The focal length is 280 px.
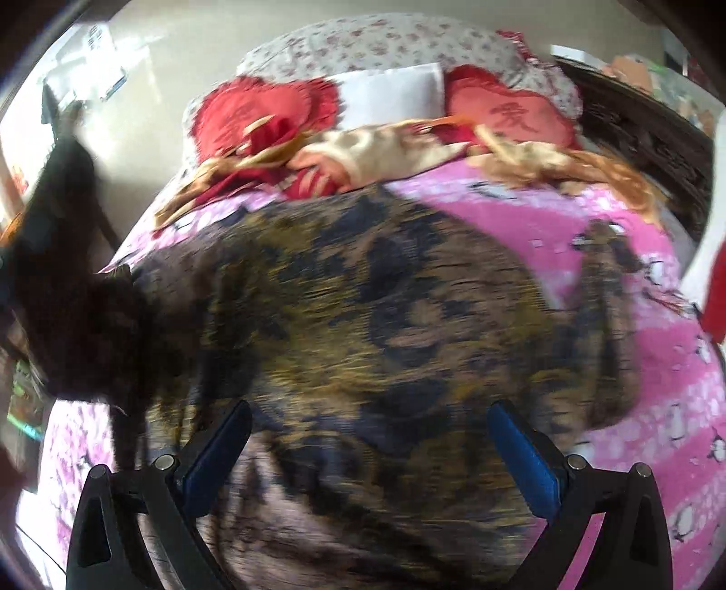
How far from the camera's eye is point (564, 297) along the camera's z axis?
0.664 ft

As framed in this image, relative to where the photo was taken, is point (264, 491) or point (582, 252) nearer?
point (264, 491)

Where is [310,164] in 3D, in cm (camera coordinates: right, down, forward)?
(-6.4, -18.3, 28.5)

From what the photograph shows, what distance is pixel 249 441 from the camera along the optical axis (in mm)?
182

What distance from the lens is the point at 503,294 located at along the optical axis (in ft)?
0.585

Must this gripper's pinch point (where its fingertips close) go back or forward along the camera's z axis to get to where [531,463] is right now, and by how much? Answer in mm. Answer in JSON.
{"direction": "back", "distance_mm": 60}

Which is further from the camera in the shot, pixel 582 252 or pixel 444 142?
pixel 444 142

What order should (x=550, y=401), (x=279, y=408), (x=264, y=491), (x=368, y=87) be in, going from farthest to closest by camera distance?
(x=368, y=87)
(x=279, y=408)
(x=264, y=491)
(x=550, y=401)

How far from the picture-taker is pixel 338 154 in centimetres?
26.8

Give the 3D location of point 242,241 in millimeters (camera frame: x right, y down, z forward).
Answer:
(-111, -72, 227)

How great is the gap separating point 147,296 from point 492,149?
46.0 centimetres

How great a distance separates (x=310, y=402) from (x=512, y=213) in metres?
0.252

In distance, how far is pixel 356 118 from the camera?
20.68 inches

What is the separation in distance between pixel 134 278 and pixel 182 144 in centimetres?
112.5

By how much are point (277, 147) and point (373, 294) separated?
245 mm

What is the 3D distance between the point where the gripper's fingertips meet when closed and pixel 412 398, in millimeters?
63

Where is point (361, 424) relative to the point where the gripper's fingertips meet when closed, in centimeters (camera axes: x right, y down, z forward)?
(-0.4, 3.3, 5.1)

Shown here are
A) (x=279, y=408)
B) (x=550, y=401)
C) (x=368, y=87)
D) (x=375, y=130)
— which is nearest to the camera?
(x=550, y=401)

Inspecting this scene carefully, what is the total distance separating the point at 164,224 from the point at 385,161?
0.301m

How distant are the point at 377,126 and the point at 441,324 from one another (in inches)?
11.52

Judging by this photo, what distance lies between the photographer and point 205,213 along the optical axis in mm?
292

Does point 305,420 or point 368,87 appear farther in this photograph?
point 368,87

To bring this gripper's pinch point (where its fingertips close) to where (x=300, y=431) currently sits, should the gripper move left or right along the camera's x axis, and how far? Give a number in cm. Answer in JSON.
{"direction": "left", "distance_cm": 4.8}

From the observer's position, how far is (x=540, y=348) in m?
0.162

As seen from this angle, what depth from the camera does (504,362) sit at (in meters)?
0.177

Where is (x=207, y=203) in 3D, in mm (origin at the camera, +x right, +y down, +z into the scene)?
(-204, -153, 295)

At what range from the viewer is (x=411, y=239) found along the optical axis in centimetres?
20.4
